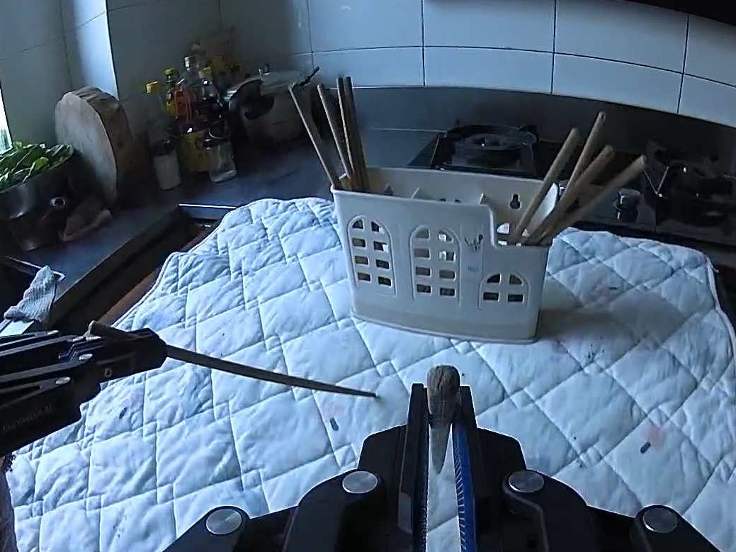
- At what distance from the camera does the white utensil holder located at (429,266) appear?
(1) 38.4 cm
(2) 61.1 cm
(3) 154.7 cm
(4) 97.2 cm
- 1
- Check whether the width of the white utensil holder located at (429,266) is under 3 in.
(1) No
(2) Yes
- 1
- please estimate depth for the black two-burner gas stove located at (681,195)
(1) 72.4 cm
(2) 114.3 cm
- 1
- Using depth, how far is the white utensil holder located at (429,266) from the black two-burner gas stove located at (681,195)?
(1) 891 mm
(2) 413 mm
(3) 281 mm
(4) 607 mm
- 4
